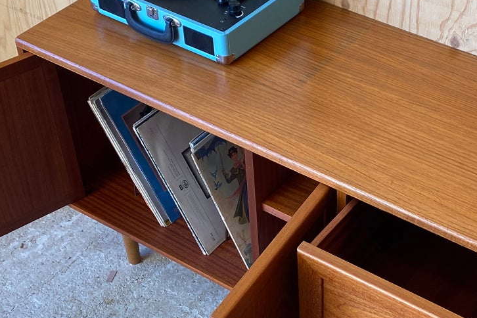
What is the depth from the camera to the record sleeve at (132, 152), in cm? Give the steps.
Edge pixels: (104, 87), (178, 218)
Real span parallel to the image plane ≈ 26.7 cm
Apparent span = √((178 − 104)² + (218 − 87)²) = 150 px
Focal length ≈ 900 px
Distance = focal length × real span / apparent span = 900 × 26.7 / 150 = 160.2 cm
